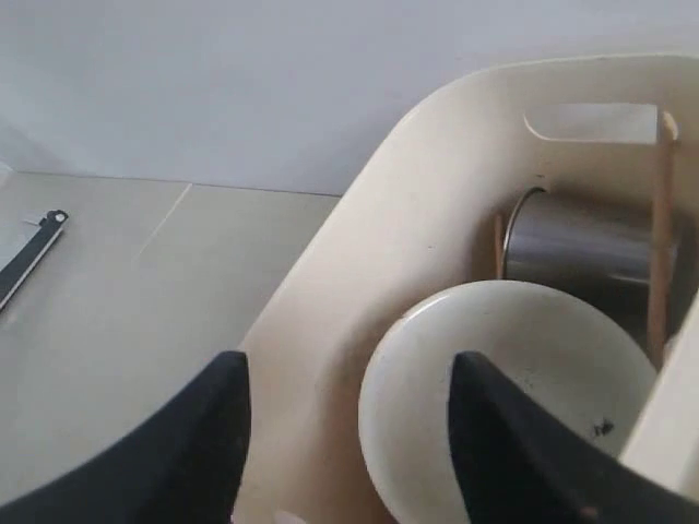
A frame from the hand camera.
farther from lens, the spot at pixel column 424, row 74 or the steel cup @ column 579, row 247: The spot at pixel column 424, row 74.
farther from lens, the wooden chopstick @ column 658, row 218 or the spot at pixel column 671, row 71: The wooden chopstick @ column 658, row 218.
farther from lens, the spot at pixel column 122, row 420 or the spot at pixel column 446, row 346: The spot at pixel column 122, row 420.
dist the spot at pixel column 630, row 320 to the spot at pixel column 487, row 153: 120 millimetres.
the spot at pixel column 478, row 87 depth: 289 millimetres.
point-to-point distance the spot at pixel column 122, row 420–the steel cup @ column 579, row 247: 468 millimetres.
the spot at pixel column 487, row 153 camera distance: 317 millimetres.
estimated 3D distance, the spot at pixel column 446, row 346 to the wooden chopstick @ column 658, row 218: 123 millimetres.
